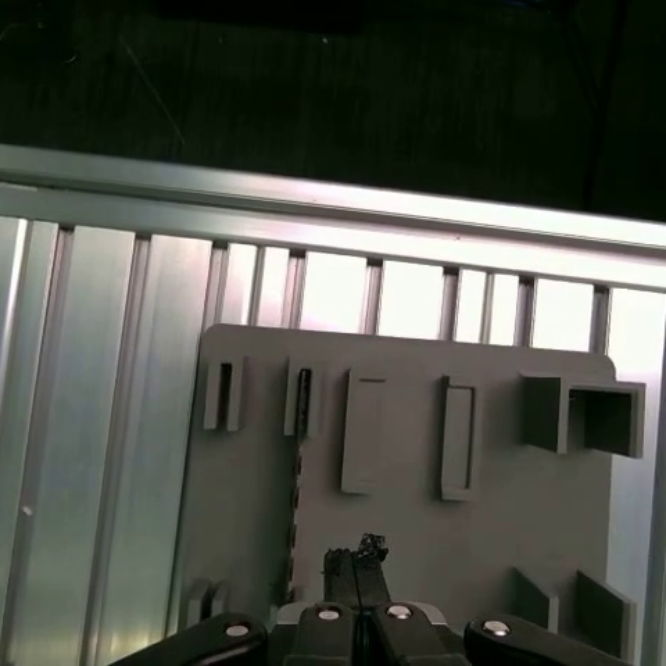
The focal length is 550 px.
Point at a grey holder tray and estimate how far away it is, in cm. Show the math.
Pixel: (462, 451)
Edge pixels: (188, 469), (608, 506)
Span in pixels = sqrt((608 - 188)^2 + (506 - 469)^2) = 422 px
True span: about 20.9 cm
Distance from the camera = focal length * true span / span in pixels = 550 * 20.9 / 422 = 27.2 cm
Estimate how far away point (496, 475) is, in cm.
27.0
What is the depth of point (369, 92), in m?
1.116
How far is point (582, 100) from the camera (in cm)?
112.0
